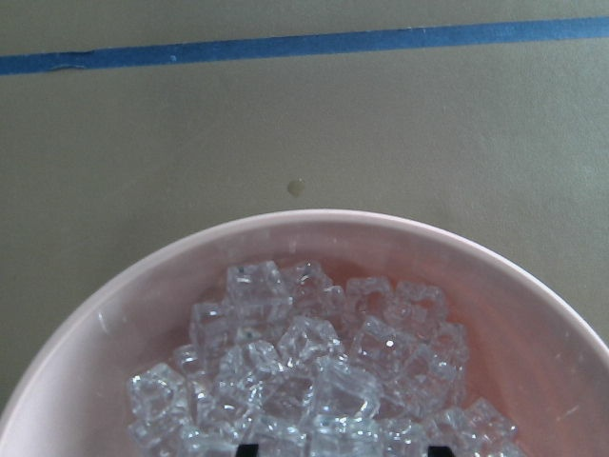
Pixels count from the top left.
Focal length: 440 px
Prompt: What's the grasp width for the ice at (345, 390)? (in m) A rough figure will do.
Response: 0.02m.

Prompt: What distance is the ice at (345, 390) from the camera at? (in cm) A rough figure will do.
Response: 17cm.

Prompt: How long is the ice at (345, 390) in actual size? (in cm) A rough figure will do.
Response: 3cm.

